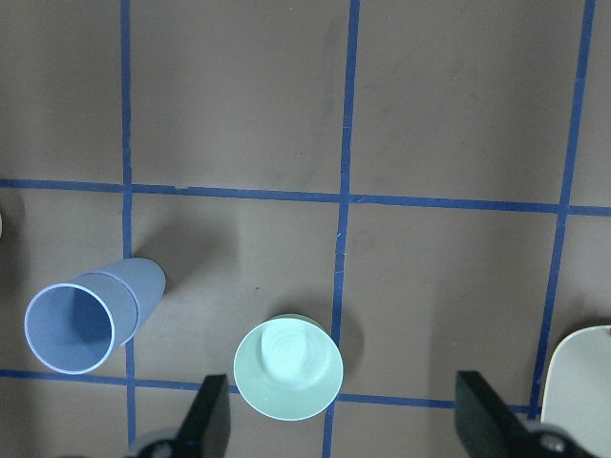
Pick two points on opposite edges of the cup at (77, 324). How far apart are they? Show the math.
Actual span: about 13.1 cm
Edge pixels: (28, 343), (162, 294)
Apparent span = sqrt((162 - 28)^2 + (343 - 294)^2) = 143 px
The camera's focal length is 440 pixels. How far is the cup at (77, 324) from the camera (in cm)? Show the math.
Distance from the camera = focal length * actual span / apparent span = 440 * 13.1 / 143 = 40.3 cm
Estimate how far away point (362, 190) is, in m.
0.486
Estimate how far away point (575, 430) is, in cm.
50.8
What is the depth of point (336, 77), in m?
0.467
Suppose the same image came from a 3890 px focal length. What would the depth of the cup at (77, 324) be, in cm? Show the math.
Distance from the camera = focal length * actual span / apparent span = 3890 * 13.1 / 143 = 356.4 cm
